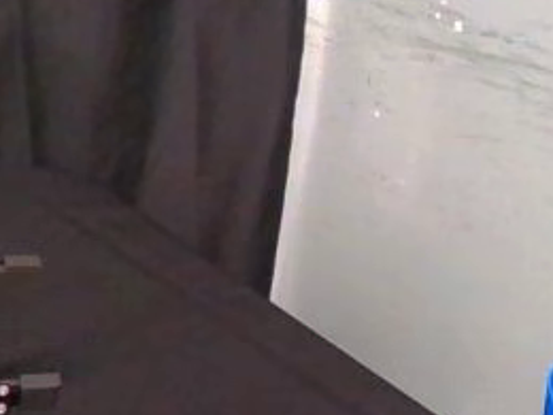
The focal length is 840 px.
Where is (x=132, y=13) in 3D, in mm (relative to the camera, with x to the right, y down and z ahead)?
(-150, -200, 881)

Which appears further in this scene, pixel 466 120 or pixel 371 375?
pixel 466 120

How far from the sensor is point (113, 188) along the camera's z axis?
95.7 cm

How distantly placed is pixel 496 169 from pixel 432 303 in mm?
177

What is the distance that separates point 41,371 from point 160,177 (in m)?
0.45

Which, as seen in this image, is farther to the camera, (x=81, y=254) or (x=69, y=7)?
(x=69, y=7)

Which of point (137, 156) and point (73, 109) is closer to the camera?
point (73, 109)

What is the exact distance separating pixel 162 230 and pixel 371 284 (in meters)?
0.32

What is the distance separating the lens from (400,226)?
945 mm

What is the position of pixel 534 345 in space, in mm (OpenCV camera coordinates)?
(257, 139, 841)

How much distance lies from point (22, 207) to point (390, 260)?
0.42 meters

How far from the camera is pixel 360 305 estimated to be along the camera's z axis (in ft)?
3.35

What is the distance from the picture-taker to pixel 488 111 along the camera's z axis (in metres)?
0.83

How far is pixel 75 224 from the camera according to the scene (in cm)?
76.8

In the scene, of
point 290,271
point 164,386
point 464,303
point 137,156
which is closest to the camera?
point 164,386

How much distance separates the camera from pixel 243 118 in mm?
966

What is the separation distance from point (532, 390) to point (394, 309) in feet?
0.62

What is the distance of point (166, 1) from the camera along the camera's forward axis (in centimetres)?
89.9

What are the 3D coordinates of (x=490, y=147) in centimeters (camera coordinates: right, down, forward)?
(20.8, -5.7, 83.7)

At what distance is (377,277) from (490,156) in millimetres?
220

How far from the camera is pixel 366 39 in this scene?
3.058 feet

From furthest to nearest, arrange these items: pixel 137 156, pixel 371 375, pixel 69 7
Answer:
pixel 137 156 → pixel 69 7 → pixel 371 375

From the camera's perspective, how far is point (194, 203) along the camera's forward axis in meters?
0.99
